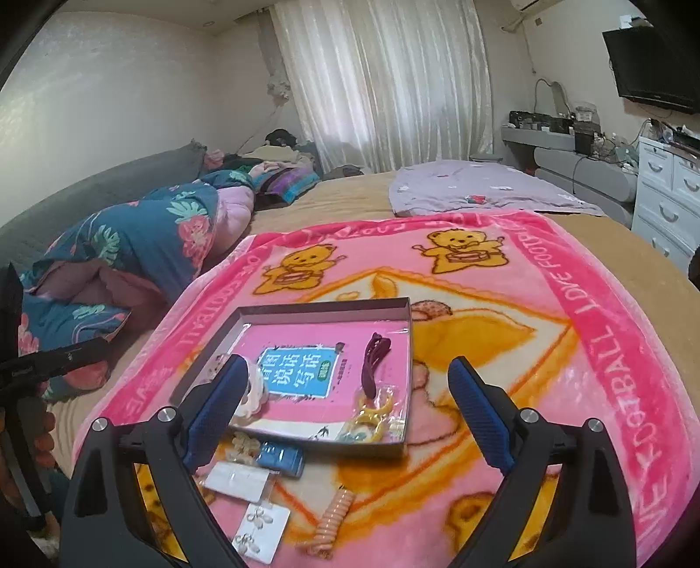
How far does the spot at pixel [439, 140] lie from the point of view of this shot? The depth of the spot at pixel [439, 140] is 91.9 inches.
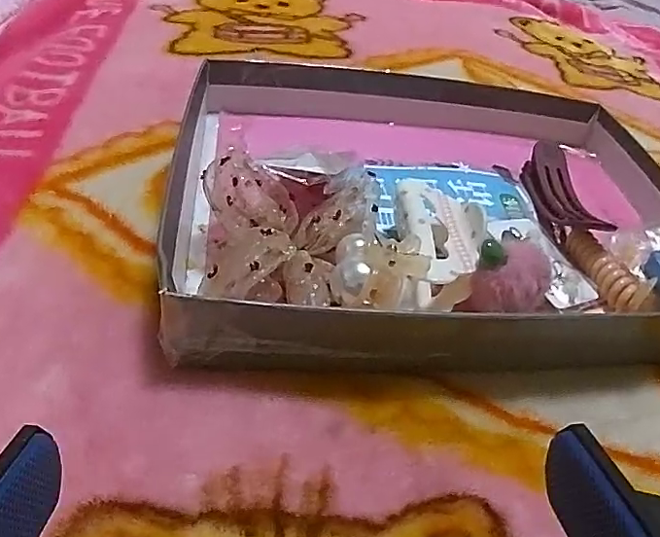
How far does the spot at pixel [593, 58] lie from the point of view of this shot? The depth of the spot at pixel [593, 58] is 25.1 inches.
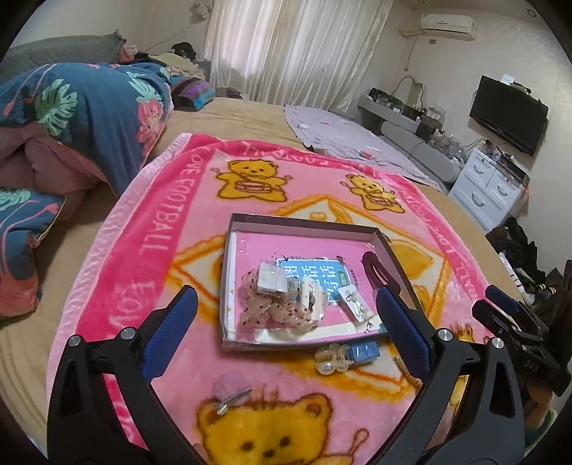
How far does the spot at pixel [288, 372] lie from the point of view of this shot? The depth of the spot at pixel [288, 372] is 8.8 inches.
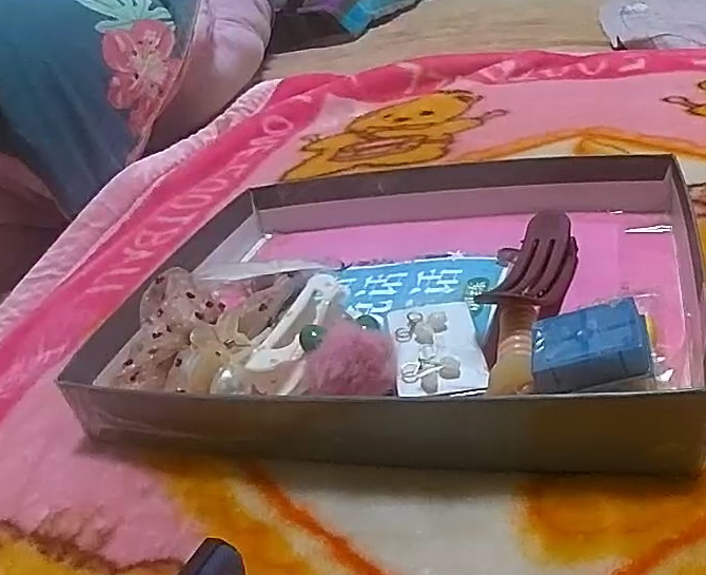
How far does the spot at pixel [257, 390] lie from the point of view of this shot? The depth of the spot at pixel [257, 390] is 11.4 inches.
